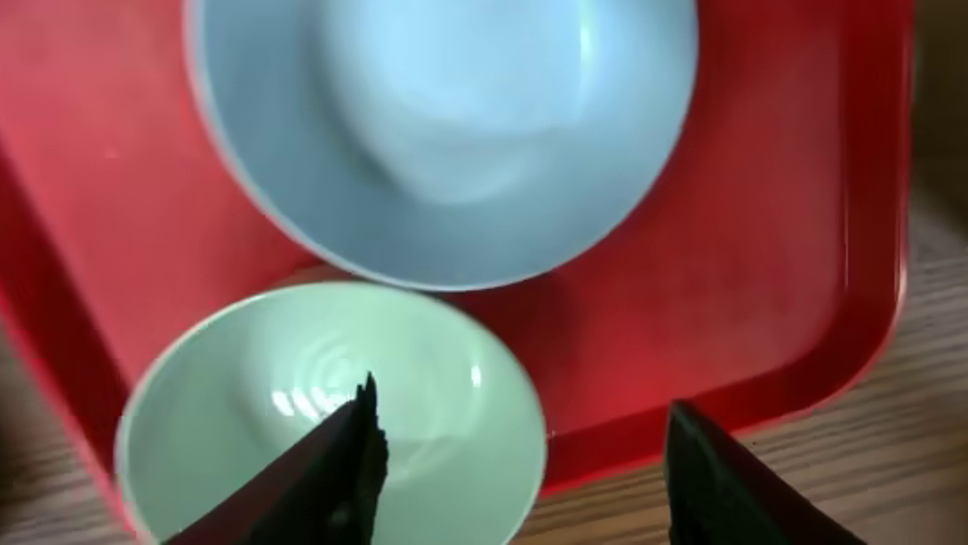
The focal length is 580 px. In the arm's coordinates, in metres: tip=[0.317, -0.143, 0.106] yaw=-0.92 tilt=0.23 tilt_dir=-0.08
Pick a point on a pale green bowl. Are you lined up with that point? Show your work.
Pale green bowl: at (275, 359)
Going straight down, the gripper lands at: (481, 274)
Gap right in the image ≈ -0.069 m
Gap up in the image ≈ -0.043 m
Image right, in the arm's axes = (cos(yaw), sin(yaw)) = (cos(-0.92), sin(-0.92)) = (0.606, -0.796)
Image up, in the arm's axes = (-sin(yaw), cos(yaw)) = (0.796, 0.606)
Move = gap right × image right + gap up × image up = -0.069 × (0.606, -0.796) + (-0.043) × (0.796, 0.606) = (-0.076, 0.029) m
Target = tip + move = (0.317, -0.143) + (-0.076, 0.029) = (0.241, -0.114) m
Length of the move = √((-0.076)² + 0.029²) = 0.081 m
Lined up (within 0.02 m)? 0.081 ≥ 0.02, so no
